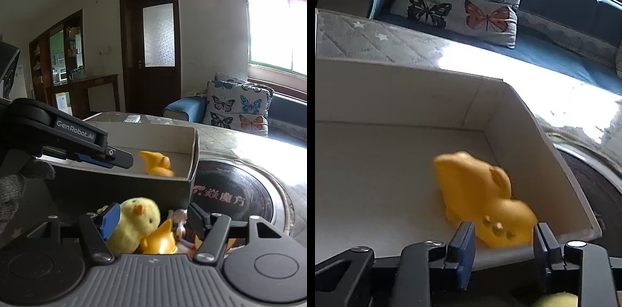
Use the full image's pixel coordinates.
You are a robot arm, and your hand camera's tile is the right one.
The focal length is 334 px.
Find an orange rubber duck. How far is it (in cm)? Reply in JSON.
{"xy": [484, 197], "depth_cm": 24.3}
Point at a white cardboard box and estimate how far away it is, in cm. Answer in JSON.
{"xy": [358, 85], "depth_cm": 27.4}
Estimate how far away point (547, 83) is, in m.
0.560
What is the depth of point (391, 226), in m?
0.239
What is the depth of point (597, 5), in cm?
180.8
